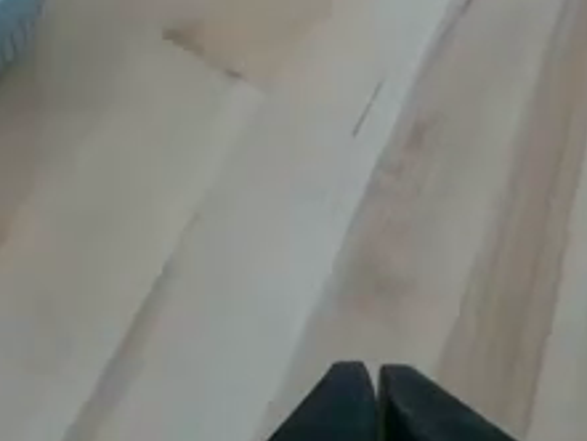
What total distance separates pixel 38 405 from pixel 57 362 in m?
0.013

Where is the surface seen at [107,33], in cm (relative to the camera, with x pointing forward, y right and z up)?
(29.7, -6.4, 6.4)

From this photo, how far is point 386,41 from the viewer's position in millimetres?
333

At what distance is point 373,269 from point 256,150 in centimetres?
5.6

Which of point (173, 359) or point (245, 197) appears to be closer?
point (173, 359)

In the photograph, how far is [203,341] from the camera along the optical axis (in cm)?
25.2

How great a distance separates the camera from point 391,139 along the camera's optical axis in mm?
309

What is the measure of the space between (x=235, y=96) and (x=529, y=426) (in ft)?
0.480

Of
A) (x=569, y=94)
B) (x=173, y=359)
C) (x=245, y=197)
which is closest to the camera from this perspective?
(x=173, y=359)

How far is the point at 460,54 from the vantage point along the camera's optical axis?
0.341 metres

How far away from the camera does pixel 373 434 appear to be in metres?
0.084

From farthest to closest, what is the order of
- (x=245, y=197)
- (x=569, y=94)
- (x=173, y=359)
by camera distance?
1. (x=569, y=94)
2. (x=245, y=197)
3. (x=173, y=359)

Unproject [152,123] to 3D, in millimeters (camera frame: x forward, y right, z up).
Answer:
(284, -46, 32)

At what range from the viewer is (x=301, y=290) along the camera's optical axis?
0.884ft

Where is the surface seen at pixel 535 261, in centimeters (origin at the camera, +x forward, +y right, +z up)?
(30.1, 8.5, -1.5)

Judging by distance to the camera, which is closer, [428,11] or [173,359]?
[173,359]

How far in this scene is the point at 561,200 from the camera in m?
0.319

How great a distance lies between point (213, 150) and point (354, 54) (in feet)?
0.242

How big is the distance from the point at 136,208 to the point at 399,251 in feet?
0.286

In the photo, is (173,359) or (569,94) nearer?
(173,359)

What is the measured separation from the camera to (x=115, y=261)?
0.841 ft

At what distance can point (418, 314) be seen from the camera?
277 millimetres

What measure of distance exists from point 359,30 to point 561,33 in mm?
94
